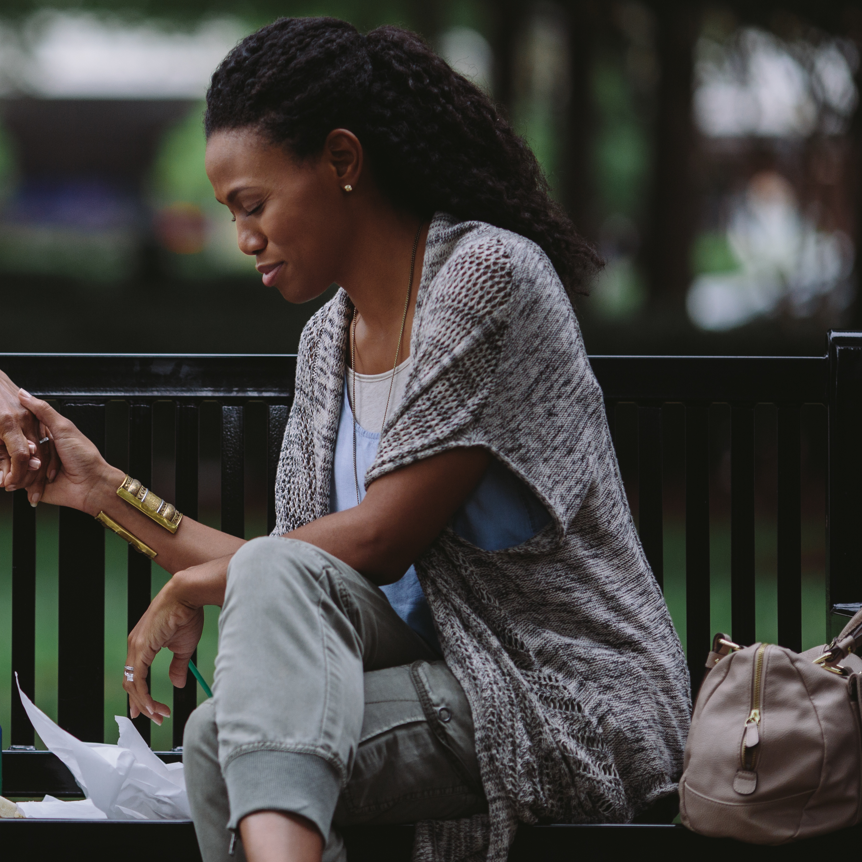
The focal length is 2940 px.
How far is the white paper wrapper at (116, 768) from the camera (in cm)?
553.5
